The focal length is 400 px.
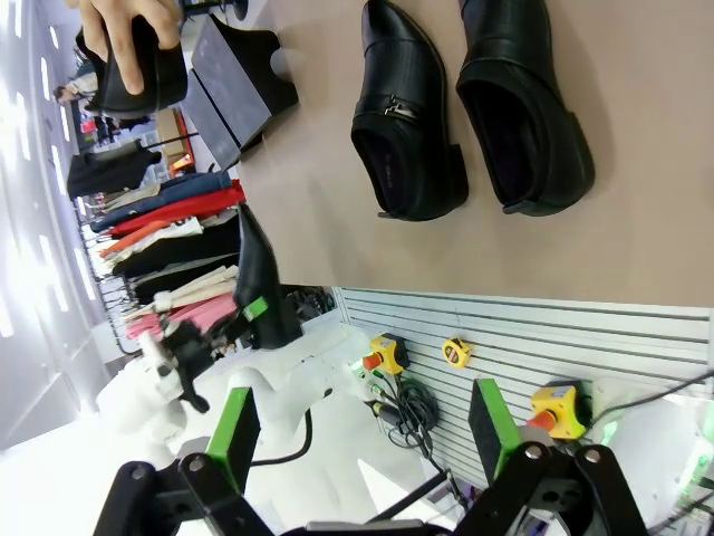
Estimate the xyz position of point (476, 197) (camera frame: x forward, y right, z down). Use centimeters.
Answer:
(44.2, 13.7, -8.7)

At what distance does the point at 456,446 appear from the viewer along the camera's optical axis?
3.047 ft

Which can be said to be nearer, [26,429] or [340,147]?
[340,147]

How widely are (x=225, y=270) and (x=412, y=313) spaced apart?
1.318m

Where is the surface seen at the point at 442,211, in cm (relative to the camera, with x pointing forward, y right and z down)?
(44.0, 9.5, -6.9)

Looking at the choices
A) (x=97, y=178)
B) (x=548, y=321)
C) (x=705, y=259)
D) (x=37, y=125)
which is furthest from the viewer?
(x=37, y=125)

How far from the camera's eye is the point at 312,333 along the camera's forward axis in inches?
89.43

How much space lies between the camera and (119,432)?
1.910 ft

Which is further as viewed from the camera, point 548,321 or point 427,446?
point 427,446

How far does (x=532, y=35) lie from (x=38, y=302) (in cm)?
458.4

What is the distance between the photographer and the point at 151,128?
19.860 feet

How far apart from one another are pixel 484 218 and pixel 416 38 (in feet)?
0.713

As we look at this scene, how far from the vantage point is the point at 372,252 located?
67.9cm

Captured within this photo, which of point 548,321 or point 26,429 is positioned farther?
point 26,429

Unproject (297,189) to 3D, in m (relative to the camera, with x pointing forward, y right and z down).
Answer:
(0.834, -0.125, -0.178)

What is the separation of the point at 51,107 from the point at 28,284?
3.053 meters

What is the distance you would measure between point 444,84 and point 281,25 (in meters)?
0.411

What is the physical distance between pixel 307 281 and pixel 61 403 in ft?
12.137

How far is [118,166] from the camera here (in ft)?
5.704

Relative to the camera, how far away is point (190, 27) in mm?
2606

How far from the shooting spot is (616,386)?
0.490 metres

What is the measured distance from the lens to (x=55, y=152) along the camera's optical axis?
172.21 inches

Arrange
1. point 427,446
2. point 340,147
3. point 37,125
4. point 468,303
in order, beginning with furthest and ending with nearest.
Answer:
point 37,125, point 427,446, point 468,303, point 340,147
